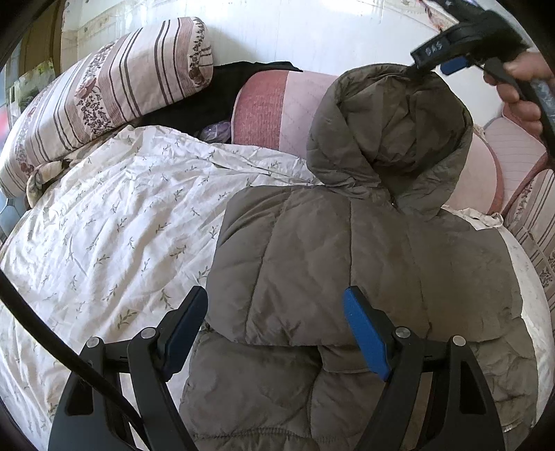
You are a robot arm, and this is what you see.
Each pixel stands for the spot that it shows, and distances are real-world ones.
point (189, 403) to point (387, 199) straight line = 37.6 cm.
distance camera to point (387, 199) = 32.1 cm.
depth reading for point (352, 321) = 9.3 cm.
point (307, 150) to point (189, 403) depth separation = 19.3 cm.
